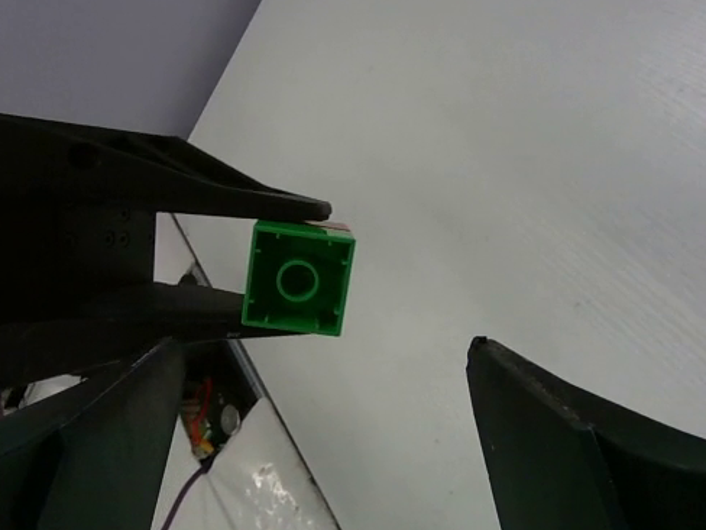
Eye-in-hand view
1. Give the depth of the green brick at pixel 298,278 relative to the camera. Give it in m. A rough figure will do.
0.18 meters
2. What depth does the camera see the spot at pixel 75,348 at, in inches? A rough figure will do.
7 inches
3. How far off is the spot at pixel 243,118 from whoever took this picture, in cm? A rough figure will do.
64 centimeters
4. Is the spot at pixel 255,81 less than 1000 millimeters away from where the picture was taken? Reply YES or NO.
YES
